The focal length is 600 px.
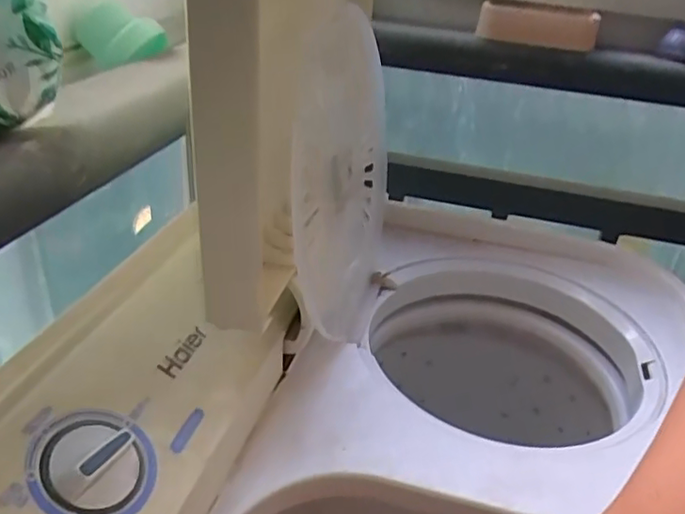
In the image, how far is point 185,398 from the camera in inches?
13.99

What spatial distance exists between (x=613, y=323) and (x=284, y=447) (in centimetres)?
35.3

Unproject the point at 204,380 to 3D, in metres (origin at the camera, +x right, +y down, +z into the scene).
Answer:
(-0.085, 0.077, 0.372)

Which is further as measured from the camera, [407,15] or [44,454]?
[407,15]

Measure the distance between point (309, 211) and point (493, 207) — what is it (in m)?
0.357

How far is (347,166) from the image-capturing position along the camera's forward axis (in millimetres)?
494

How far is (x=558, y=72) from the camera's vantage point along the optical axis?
609 mm

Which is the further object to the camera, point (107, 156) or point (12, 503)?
point (107, 156)

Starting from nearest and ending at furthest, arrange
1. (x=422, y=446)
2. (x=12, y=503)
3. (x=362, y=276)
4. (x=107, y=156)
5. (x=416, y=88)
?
(x=12, y=503), (x=107, y=156), (x=422, y=446), (x=362, y=276), (x=416, y=88)

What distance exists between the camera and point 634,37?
621 mm

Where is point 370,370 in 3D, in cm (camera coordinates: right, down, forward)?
(2.2, 8.9, 47.1)

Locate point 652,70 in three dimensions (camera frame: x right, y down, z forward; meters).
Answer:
(0.309, -0.186, 0.595)

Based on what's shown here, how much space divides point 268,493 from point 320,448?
0.046 m

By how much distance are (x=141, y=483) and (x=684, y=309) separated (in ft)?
1.624

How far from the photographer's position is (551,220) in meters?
0.699

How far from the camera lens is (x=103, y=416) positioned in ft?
1.030

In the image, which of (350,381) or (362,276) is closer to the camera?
(350,381)

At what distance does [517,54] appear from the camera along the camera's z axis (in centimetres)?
61.4

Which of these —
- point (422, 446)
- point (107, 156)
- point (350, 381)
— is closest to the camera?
point (107, 156)

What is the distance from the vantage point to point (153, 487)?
0.303 metres

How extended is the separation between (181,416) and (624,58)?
1.764 feet

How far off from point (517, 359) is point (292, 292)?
33.5cm

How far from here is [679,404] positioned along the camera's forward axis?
0.250 meters
